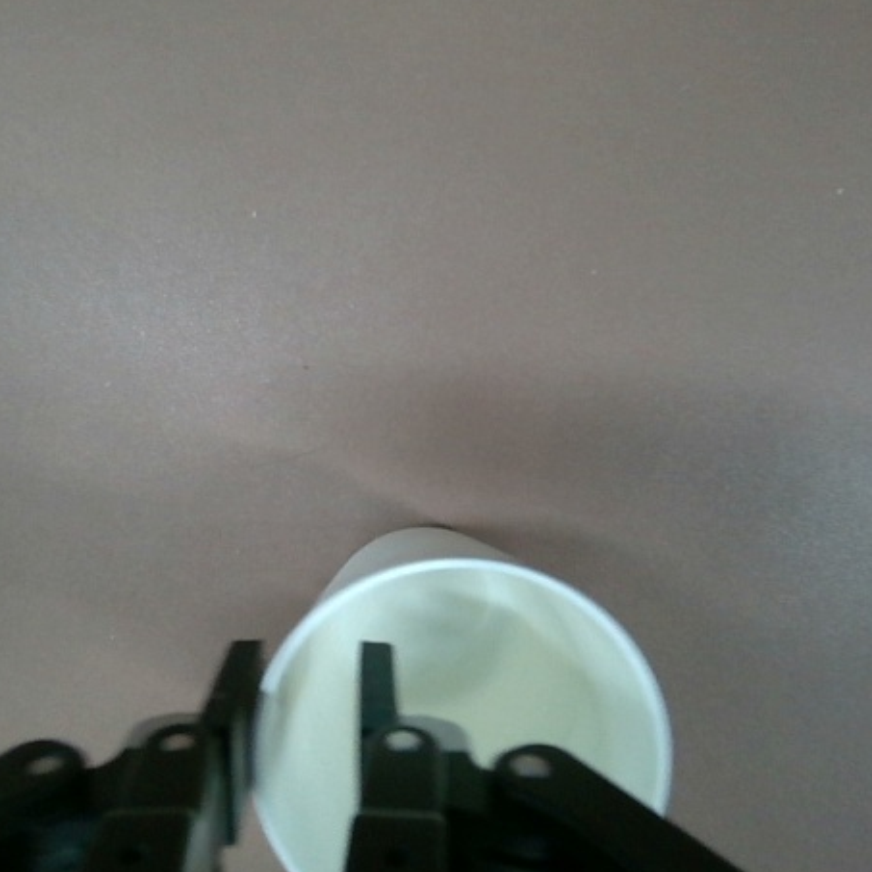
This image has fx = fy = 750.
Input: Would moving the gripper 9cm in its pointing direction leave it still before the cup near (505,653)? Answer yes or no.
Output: No
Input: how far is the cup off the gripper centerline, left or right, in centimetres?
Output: 5.1 right
